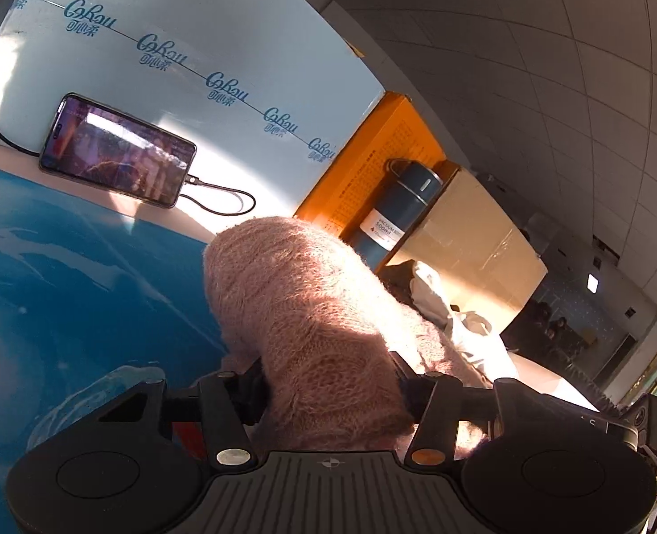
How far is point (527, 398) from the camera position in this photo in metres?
0.079

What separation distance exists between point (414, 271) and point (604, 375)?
20.483 feet

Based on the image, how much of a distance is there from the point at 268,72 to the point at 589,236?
5365 millimetres

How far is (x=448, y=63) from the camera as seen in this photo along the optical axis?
3086mm

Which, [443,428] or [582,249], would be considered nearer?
[443,428]

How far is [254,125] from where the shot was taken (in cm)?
35.9

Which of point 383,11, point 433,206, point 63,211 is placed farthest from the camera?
point 383,11

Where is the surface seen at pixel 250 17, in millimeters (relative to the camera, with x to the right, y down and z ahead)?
(-80, -256, 263)

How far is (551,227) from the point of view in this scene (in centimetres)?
489.5

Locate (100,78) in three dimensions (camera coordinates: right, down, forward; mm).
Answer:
(-208, -174, 214)

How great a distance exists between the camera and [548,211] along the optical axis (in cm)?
462.3

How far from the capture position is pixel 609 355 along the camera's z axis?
433.5 cm

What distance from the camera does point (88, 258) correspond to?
17.8cm

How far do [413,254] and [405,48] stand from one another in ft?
12.917

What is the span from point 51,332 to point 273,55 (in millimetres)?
337

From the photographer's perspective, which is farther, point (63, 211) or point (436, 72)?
point (436, 72)

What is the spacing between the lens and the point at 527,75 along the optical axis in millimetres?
2204

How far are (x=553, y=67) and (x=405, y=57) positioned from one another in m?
2.280

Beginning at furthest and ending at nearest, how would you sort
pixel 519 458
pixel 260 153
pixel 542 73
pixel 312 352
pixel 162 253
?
pixel 542 73, pixel 260 153, pixel 162 253, pixel 312 352, pixel 519 458

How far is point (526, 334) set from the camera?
165.5cm

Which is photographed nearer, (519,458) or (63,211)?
(519,458)

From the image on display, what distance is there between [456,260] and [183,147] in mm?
525

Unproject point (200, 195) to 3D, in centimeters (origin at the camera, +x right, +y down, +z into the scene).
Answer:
(-15.2, -8.6, 37.2)
